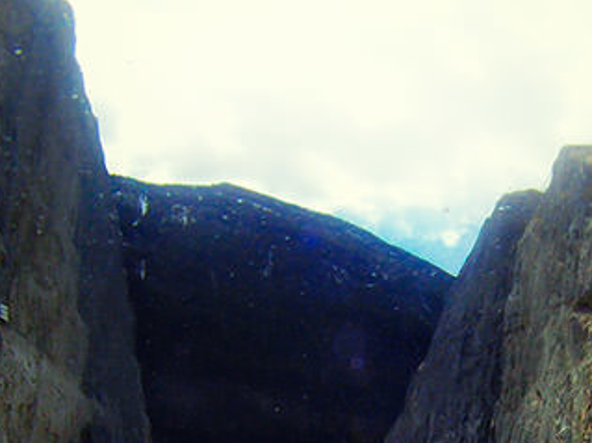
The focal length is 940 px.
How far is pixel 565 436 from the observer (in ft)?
144

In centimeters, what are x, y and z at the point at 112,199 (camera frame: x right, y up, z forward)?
(-1222, 143, 6466)

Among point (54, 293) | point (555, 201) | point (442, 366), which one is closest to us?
point (54, 293)

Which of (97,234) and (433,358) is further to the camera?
(433,358)

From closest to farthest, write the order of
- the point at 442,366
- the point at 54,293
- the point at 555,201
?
the point at 54,293 < the point at 555,201 < the point at 442,366

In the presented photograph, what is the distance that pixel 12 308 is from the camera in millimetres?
41732

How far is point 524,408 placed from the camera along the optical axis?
52.6 metres

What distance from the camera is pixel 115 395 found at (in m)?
57.4

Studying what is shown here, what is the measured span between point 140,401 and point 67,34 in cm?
2470

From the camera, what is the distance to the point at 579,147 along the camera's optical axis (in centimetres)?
5425

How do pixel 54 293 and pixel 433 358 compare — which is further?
pixel 433 358

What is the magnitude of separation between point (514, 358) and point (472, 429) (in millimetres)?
7686

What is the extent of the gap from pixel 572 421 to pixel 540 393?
7013mm

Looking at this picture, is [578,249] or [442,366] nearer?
[578,249]

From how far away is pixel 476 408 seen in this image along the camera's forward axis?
208 feet

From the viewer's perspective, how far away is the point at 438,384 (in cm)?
7390

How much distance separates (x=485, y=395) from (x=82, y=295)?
91.0ft

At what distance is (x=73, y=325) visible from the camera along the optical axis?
49.1 metres

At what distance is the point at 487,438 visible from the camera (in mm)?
60277

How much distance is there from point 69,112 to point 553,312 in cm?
2893

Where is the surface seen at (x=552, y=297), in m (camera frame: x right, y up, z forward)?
(14.56, -4.32, 51.86)

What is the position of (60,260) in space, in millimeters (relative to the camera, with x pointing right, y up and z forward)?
(-11606, -1998, 47850)

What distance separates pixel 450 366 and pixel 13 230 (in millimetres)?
39594
